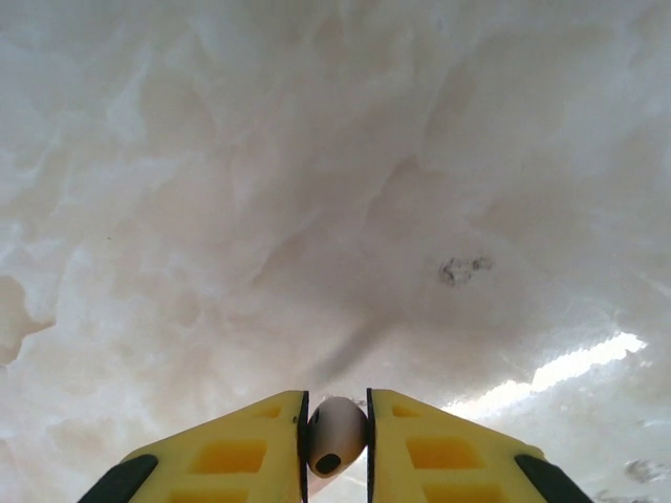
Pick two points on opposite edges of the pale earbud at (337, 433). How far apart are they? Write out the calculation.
Real span: about 1.6 cm
Endpoints: (337, 397), (337, 474)
Span in the image = 474 - 397 = 77 px
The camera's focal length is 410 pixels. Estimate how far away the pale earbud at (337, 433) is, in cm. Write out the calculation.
Distance = focal length * real span / span in the image = 410 * 1.6 / 77 = 8.5 cm
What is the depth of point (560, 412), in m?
0.11
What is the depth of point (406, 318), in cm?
11.2
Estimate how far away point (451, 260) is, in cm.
10.6
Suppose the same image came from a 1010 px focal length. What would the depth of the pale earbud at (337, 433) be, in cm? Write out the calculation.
Distance = focal length * real span / span in the image = 1010 * 1.6 / 77 = 21.0 cm
